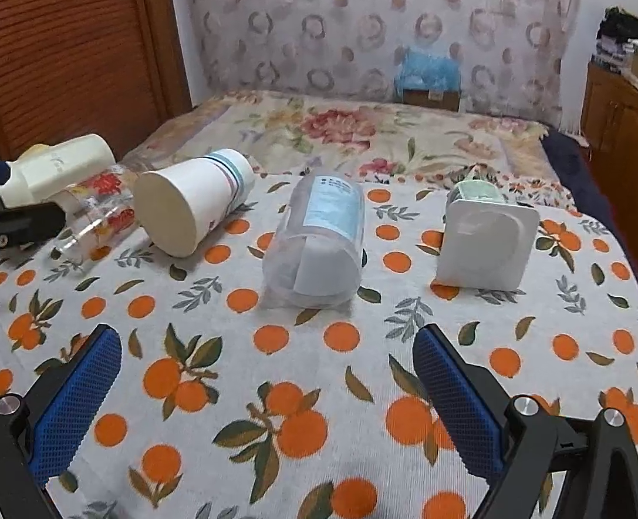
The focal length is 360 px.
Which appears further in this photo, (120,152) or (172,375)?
(120,152)

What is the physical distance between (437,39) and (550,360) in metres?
1.980

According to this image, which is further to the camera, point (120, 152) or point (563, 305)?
point (120, 152)

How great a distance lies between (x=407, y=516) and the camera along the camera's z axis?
5.16 inches

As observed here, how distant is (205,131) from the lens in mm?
1067

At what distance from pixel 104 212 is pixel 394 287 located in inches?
9.16

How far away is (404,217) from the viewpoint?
0.298m

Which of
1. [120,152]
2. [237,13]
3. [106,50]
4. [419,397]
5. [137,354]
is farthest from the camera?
[237,13]

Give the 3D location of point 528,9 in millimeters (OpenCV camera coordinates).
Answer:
(1178, -1251, 1326)

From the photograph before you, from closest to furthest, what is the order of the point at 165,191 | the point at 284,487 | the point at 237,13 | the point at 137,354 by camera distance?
the point at 284,487 < the point at 137,354 < the point at 165,191 < the point at 237,13

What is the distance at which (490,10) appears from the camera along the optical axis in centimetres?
142.3

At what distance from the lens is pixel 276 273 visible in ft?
0.709

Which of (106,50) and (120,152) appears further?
(120,152)

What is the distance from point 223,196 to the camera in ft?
0.879

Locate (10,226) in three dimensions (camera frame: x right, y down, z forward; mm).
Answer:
(-131, -11, 113)

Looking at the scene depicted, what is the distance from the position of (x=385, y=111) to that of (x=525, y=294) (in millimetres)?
1164

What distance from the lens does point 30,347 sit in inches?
7.65

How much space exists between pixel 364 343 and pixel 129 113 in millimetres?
1221

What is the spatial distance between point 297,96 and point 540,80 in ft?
4.528

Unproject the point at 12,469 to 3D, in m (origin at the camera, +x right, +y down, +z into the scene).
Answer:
(-0.054, 0.042, 0.040)

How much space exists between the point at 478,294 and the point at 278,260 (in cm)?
13.7

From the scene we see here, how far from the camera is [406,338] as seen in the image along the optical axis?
208 mm

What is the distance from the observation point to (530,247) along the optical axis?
210mm
